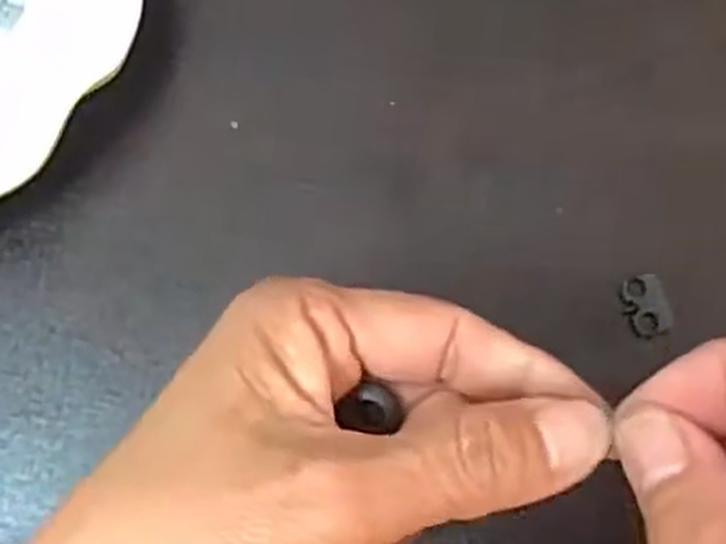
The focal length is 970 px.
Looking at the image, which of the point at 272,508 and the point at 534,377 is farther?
the point at 534,377

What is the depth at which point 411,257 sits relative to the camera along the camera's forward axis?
11.43 inches

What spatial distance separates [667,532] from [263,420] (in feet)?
0.261

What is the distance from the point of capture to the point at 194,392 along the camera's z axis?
200mm

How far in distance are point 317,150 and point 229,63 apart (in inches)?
1.51

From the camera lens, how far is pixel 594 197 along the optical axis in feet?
0.925

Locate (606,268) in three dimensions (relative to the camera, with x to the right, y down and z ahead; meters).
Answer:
(0.070, -0.001, 0.279)

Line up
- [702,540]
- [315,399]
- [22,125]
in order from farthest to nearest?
[22,125], [315,399], [702,540]

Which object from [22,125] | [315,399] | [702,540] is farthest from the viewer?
[22,125]

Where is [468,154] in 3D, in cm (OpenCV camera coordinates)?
(3.2, -3.6, 29.0)

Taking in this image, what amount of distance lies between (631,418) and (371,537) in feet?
0.188

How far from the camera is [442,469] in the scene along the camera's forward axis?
185 millimetres

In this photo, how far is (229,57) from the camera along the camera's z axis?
296 millimetres

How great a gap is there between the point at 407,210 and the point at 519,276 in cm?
3.9

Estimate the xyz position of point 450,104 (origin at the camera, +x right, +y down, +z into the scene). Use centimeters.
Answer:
(2.7, -5.1, 29.4)

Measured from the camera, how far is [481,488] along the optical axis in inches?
7.35

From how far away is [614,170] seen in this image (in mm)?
282

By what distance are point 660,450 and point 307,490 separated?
6.9 cm

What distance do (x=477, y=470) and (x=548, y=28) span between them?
0.521 feet

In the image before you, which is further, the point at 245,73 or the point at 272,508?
the point at 245,73

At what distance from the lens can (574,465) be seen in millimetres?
196

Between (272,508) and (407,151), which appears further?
(407,151)

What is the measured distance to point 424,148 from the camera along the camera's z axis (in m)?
0.292
